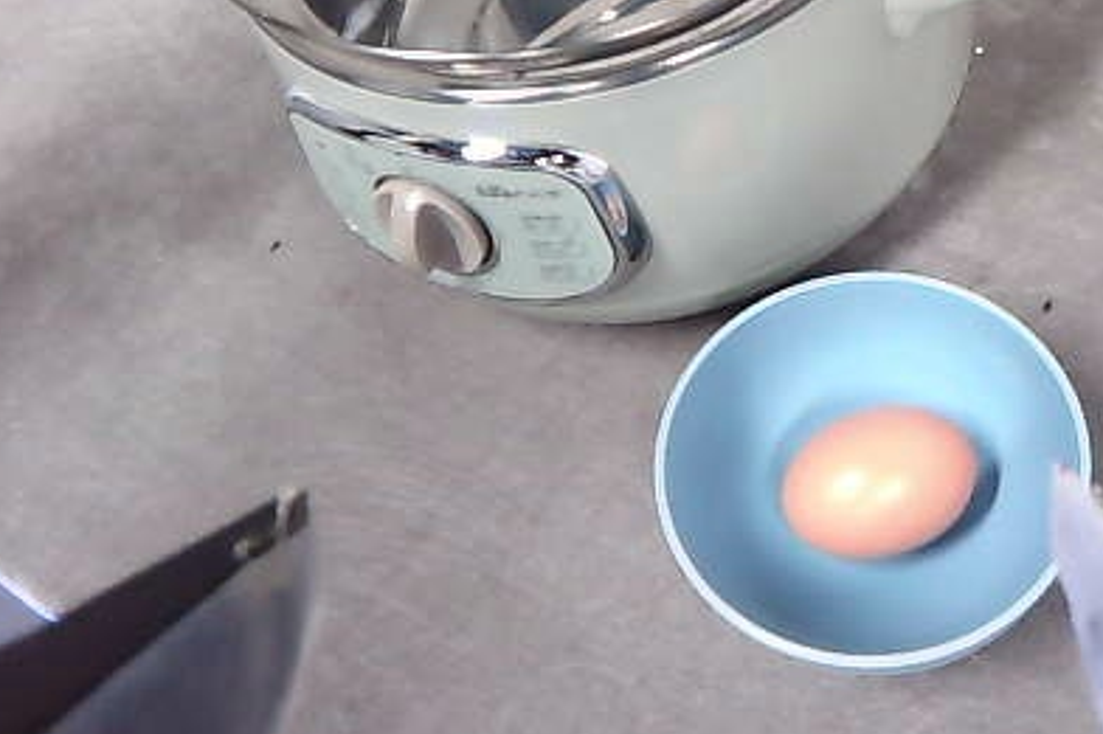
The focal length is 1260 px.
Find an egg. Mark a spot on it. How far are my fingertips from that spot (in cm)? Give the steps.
Where the fingertips would meet: pixel (696, 524), depth ≈ 13.4 cm
Egg: pixel (879, 482), depth ≈ 36.5 cm
Forward = object depth - fingertip depth = 36.5 - 13.4 = 23.1 cm
Right of the fingertips ≈ 5.2 cm
Down from the fingertips ≈ 3.3 cm
Distance = √(forward² + right² + down²) = √(23.1² + 5.2² + 3.3²) = 23.9 cm
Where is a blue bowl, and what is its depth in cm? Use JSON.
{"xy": [834, 347], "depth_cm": 39.6}
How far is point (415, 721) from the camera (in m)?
0.39
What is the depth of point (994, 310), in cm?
37.0
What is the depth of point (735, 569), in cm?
36.6
